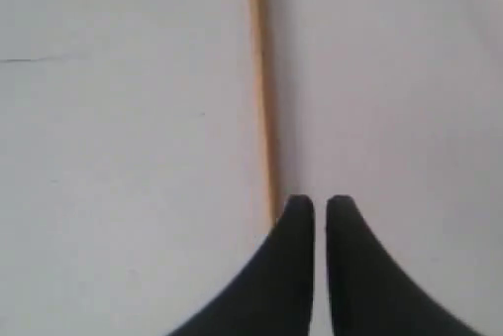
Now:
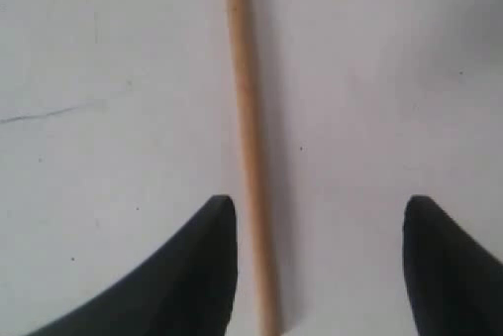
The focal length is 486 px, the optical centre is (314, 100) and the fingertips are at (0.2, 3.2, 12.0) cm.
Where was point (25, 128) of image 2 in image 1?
[19, 68]
